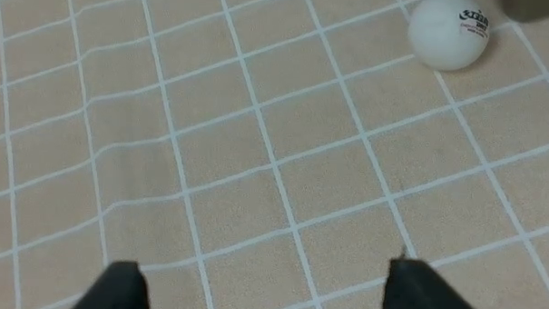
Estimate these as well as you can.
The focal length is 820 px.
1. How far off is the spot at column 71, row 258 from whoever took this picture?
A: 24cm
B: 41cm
B
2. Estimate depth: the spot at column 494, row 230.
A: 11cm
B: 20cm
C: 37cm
C
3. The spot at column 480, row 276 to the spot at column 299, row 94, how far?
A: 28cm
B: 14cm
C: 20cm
B
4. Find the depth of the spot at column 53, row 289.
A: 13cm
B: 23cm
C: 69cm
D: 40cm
D
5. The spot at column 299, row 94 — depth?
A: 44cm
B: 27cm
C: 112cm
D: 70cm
A
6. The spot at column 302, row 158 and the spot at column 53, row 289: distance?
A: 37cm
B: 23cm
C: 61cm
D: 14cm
D
